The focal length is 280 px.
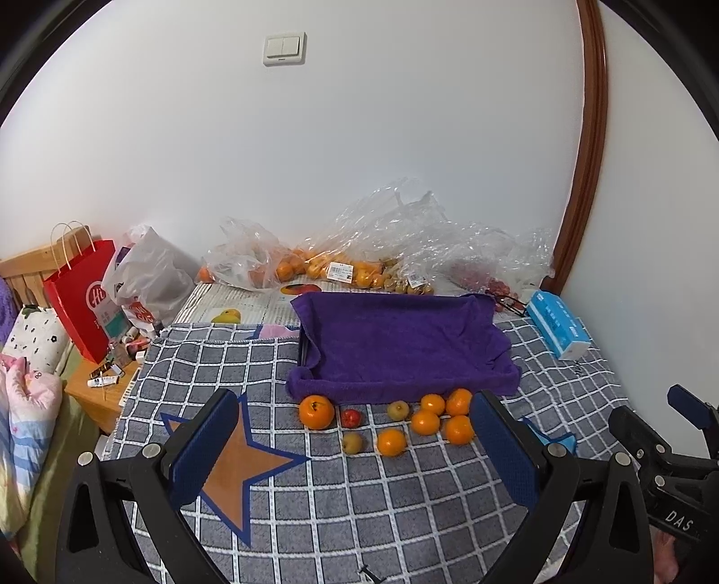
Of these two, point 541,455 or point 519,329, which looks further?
point 519,329

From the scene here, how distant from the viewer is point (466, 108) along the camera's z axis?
0.451m

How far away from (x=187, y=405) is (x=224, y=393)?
290 millimetres

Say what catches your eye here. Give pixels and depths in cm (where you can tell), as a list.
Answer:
- small red fruit [350,418]: 31.4 cm
- purple towel [404,346]: 44.2 cm
- red paper bag [83,292]
- wooden side table [96,390]
- grey bag [148,278]: 49.1 cm

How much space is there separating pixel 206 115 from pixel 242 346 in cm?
50.5

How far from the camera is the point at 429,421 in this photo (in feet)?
1.019

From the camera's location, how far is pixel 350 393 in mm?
338

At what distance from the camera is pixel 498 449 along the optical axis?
8.0cm

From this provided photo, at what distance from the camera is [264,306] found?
1.641ft

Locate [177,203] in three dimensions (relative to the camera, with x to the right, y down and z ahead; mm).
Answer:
(-432, -266, 534)

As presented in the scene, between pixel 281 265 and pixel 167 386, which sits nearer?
pixel 167 386

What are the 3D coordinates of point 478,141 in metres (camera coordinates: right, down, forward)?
(0.282, -0.390, 0.497)

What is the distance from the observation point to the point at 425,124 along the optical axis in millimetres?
478

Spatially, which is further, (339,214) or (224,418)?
(339,214)

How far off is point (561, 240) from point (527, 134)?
12.90 inches

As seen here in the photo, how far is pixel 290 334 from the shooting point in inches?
17.59

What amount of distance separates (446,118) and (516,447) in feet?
2.065

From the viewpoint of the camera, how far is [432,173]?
545mm
